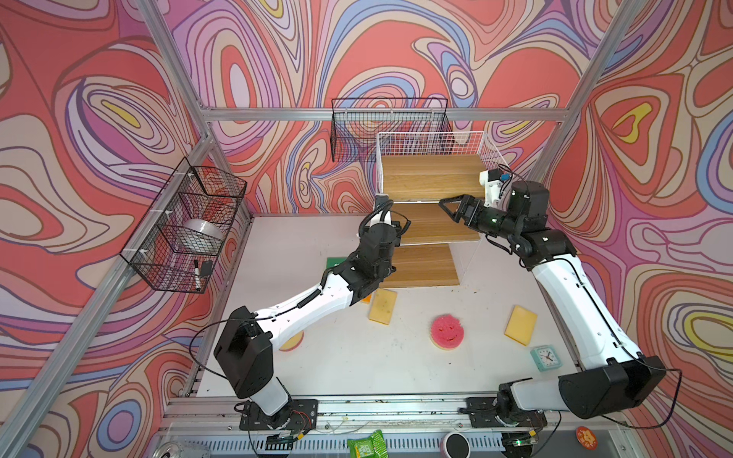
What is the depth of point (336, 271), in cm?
57.4
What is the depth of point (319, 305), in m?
0.503
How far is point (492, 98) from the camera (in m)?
0.920
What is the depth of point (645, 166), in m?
0.685
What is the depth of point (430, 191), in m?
0.723
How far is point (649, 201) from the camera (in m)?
0.675
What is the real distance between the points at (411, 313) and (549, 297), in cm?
49.3
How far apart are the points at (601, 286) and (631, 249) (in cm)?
14.1
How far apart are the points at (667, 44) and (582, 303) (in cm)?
68.0
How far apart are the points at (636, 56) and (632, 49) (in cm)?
3.0
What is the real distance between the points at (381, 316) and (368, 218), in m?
0.502
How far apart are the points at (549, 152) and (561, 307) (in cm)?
78.7
